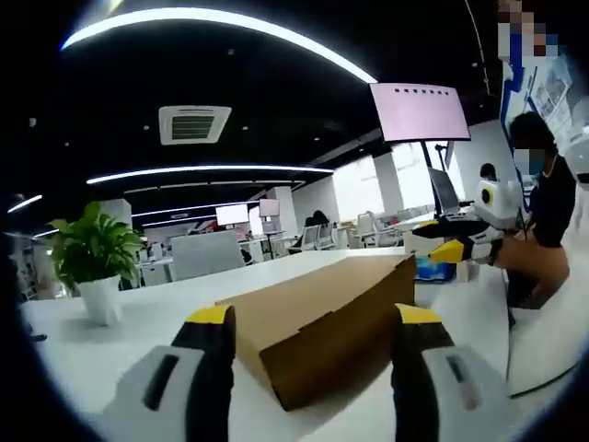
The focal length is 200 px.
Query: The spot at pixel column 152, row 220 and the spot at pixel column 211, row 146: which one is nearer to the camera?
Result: spot at pixel column 211, row 146
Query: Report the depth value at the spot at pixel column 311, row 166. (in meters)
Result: 5.32
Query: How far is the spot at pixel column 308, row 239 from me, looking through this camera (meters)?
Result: 3.26
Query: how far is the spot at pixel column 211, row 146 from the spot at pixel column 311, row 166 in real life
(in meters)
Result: 2.95
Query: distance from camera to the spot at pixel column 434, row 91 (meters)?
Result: 0.76
